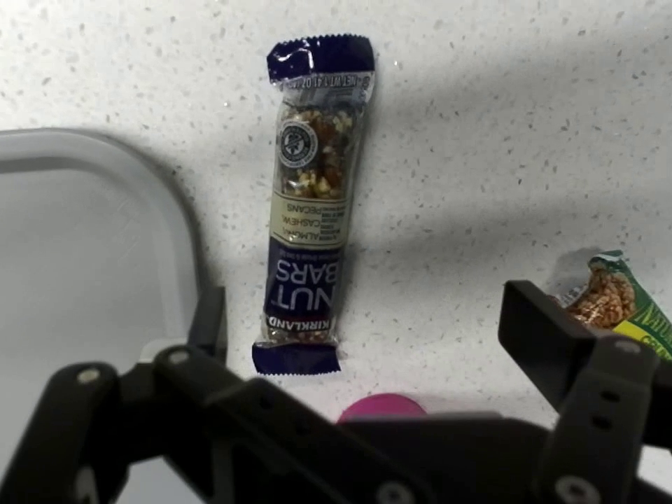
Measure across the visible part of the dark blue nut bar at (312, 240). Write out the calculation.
True size ≈ 16.1 cm
Edges: (306, 375), (322, 35)
Apparent size = √((322 − 306)² + (375 − 35)²) = 340 px
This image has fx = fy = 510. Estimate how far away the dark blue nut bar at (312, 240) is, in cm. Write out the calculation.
Distance = focal length × true size ÷ apparent size = 510 × 16.1 ÷ 340 = 24.1 cm
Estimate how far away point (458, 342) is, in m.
0.277
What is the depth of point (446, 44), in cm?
22.0
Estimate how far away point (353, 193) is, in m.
0.242
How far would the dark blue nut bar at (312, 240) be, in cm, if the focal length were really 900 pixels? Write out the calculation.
Distance = focal length × true size ÷ apparent size = 900 × 16.1 ÷ 340 = 42.6 cm
